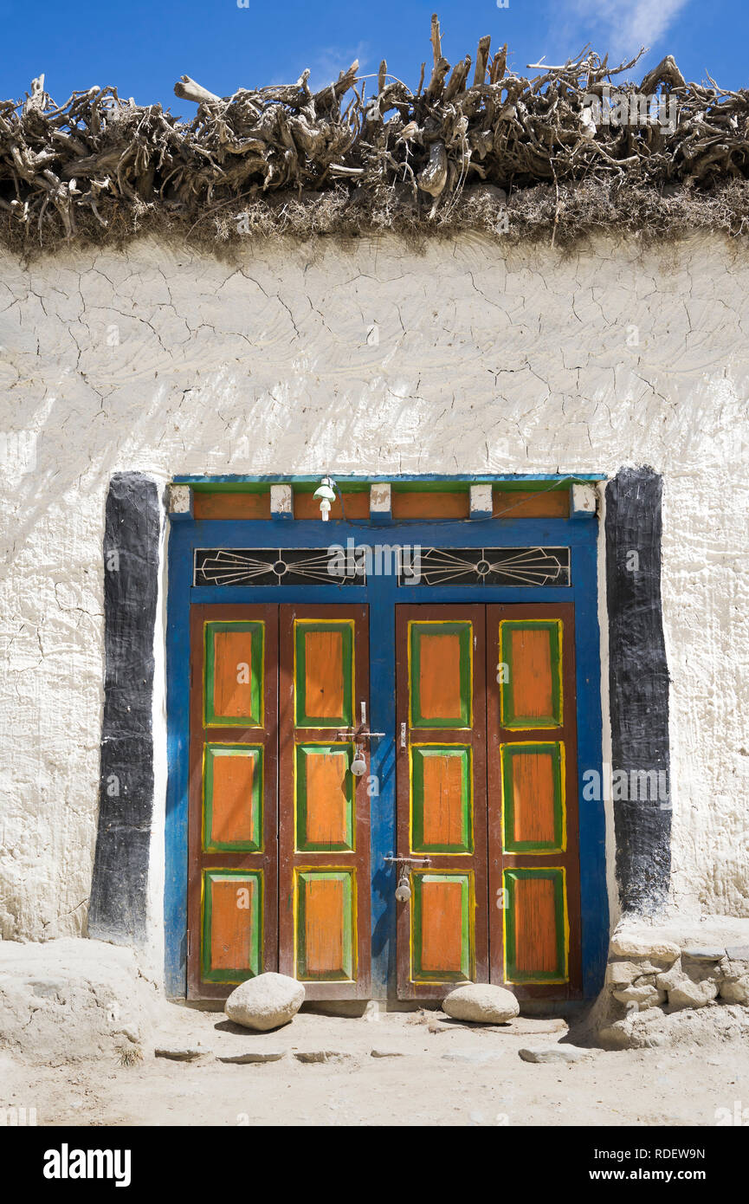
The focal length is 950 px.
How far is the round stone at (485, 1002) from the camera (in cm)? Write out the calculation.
Edges: (442, 1003), (519, 1008)
Real size ≈ 38.9 cm
Size in pixels = √((519 − 442)² + (1008 − 1003)²) = 77 px
Depth = focal length × real size ÷ size in pixels = 950 × 38.9 ÷ 77 = 479.9 cm
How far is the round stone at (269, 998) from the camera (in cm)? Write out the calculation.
Edges: (225, 1001), (304, 1001)
Real size ≈ 38.4 cm
Size in pixels = 304 − 225 = 79 px
Depth = focal length × real size ÷ size in pixels = 950 × 38.4 ÷ 79 = 461.8 cm
